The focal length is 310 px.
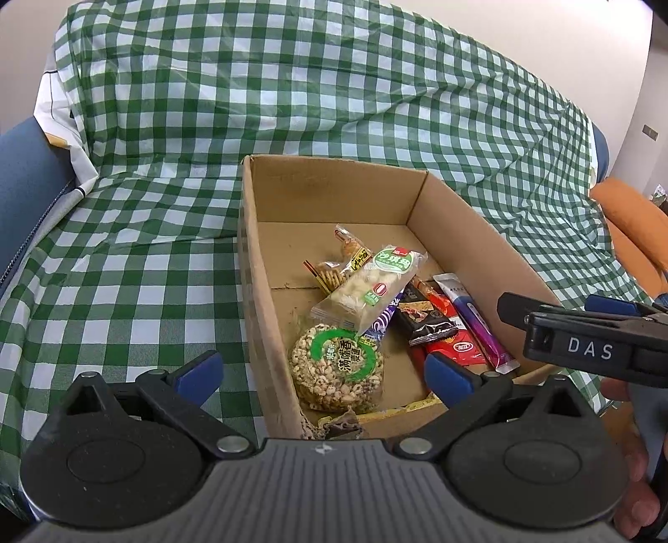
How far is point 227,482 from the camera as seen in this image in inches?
1.84

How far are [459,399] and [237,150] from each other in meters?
0.586

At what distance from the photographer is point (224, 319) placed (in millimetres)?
332

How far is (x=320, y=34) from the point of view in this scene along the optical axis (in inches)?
19.27

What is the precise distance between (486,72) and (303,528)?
0.935m

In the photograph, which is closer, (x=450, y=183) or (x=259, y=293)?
(x=259, y=293)

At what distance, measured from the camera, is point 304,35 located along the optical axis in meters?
0.484

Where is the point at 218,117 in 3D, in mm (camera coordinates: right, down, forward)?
(-201, -303, 504)

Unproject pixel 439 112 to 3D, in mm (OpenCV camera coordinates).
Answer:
(272, -400, 634)

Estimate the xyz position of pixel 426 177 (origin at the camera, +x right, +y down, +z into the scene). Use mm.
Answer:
(157, -159, 448)

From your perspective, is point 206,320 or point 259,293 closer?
point 259,293

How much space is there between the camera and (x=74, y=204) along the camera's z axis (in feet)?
1.190

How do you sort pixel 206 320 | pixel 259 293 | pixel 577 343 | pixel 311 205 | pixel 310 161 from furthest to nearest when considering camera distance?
pixel 311 205 > pixel 310 161 > pixel 206 320 > pixel 259 293 > pixel 577 343

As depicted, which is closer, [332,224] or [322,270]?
[322,270]

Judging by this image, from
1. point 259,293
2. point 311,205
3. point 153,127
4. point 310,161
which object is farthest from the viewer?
point 153,127

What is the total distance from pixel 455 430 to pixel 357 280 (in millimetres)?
232

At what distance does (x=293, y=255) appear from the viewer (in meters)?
0.392

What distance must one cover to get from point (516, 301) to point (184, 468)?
0.183 meters

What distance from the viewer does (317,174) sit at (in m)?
0.400

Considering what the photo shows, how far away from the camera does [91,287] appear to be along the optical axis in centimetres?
30.9

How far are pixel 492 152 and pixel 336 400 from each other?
2.423 feet

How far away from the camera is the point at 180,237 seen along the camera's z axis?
1.348ft

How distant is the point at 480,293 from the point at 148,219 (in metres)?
0.485
